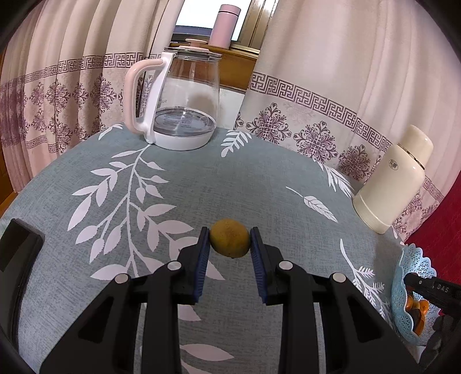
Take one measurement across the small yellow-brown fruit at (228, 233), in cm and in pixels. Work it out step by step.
Physical size ≈ 2.7 cm
Endpoints: (227, 218), (232, 258)
Size in the image = √((232 - 227)² + (258 - 218)²) = 40 px
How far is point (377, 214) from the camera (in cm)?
28.2
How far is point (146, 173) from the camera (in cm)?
23.7
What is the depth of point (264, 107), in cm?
42.5
